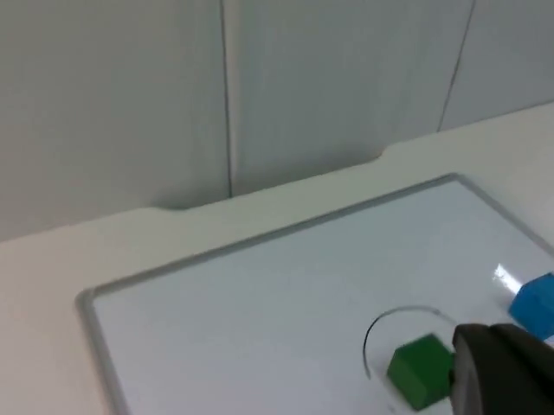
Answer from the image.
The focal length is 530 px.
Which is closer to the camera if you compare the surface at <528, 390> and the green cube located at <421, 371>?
The surface at <528, 390>.
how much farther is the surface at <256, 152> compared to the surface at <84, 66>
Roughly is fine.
~20 cm.
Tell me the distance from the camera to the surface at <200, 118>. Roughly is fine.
~69 cm.
